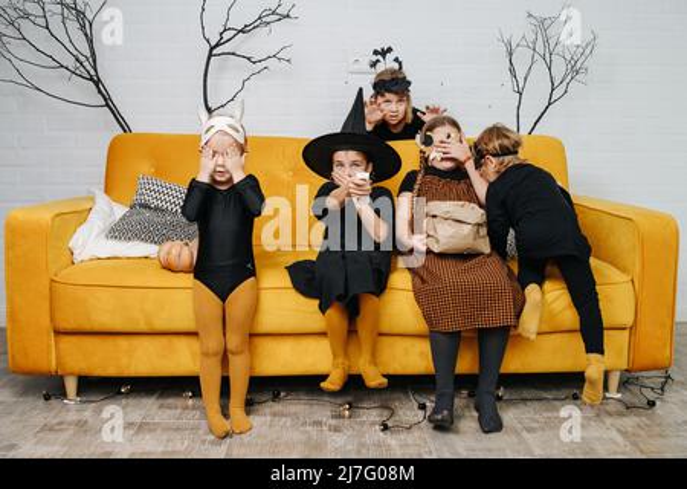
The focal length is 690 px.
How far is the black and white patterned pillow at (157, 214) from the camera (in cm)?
258.4
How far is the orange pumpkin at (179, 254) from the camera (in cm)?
227.1
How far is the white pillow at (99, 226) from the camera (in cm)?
244.7
